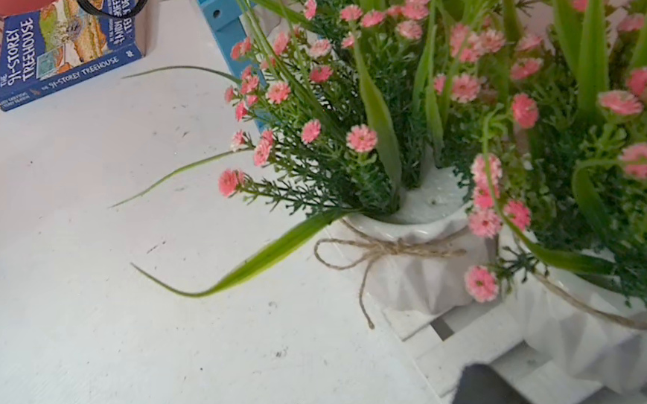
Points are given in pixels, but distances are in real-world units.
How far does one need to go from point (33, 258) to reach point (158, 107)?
178mm

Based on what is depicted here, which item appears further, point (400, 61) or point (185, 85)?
point (185, 85)

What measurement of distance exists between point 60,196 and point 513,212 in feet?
1.367

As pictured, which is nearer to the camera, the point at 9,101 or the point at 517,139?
the point at 517,139

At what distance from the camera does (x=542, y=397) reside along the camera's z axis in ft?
0.956

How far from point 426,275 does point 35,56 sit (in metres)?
0.520

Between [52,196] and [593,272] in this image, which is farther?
[52,196]

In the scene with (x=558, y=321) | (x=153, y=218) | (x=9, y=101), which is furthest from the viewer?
(x=9, y=101)

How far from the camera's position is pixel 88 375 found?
0.361 m

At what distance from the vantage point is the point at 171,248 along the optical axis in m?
0.399

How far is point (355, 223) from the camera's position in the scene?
0.264 m

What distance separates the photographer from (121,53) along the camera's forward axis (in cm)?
52.2

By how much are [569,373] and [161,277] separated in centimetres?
26.1

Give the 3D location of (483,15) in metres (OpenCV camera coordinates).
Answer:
(0.061, -0.069, 0.204)

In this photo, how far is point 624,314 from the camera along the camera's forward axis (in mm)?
222

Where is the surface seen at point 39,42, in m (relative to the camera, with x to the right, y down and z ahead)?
(-0.354, -0.182, 0.552)

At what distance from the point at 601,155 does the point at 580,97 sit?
0.99 inches

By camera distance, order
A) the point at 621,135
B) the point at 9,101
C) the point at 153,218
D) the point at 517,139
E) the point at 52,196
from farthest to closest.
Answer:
1. the point at 9,101
2. the point at 52,196
3. the point at 153,218
4. the point at 517,139
5. the point at 621,135

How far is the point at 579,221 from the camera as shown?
21.0 centimetres

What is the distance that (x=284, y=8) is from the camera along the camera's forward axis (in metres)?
0.284

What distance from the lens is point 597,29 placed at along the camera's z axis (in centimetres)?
18.7

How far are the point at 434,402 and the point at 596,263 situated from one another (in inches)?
5.52

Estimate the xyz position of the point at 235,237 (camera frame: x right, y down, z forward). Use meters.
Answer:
(-0.070, 0.025, 0.392)
